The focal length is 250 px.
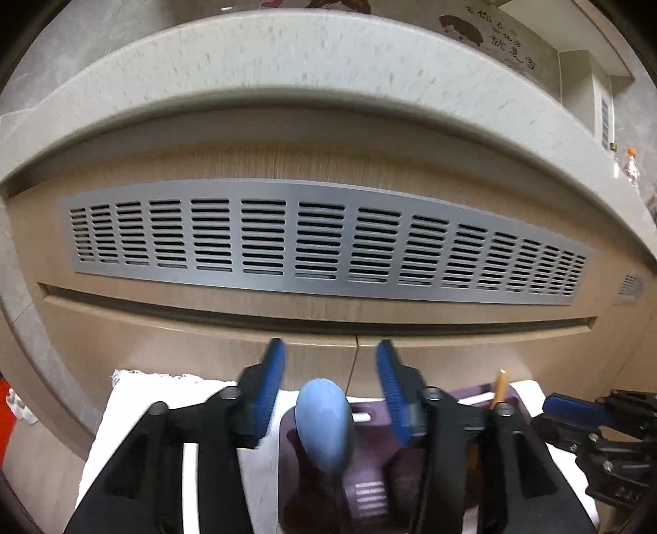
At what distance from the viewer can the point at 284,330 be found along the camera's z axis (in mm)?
211

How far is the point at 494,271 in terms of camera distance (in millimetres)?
179

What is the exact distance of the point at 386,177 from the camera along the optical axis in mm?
143

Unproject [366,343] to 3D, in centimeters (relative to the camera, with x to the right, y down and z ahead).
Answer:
(3.2, 5.8, 21.4)

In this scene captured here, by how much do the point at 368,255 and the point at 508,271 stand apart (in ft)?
0.428

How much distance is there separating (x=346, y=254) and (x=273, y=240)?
4.8cm

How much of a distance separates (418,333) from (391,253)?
0.313 ft

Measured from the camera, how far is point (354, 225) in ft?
0.511

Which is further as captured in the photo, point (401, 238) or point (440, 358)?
point (440, 358)

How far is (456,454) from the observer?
5.0 cm

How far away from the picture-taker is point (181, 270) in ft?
0.534

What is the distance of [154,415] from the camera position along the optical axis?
6.1 cm

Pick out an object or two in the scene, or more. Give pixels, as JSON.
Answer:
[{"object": "purple holder", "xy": [370, 493]}]

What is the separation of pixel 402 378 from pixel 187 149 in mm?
171

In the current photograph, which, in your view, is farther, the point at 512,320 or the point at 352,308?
the point at 512,320

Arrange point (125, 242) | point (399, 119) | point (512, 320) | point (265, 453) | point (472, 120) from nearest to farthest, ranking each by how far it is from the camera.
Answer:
1. point (472, 120)
2. point (399, 119)
3. point (125, 242)
4. point (265, 453)
5. point (512, 320)

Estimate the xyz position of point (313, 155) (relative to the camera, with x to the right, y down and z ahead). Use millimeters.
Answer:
(-9, -70, 135)

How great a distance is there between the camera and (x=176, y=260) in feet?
0.520
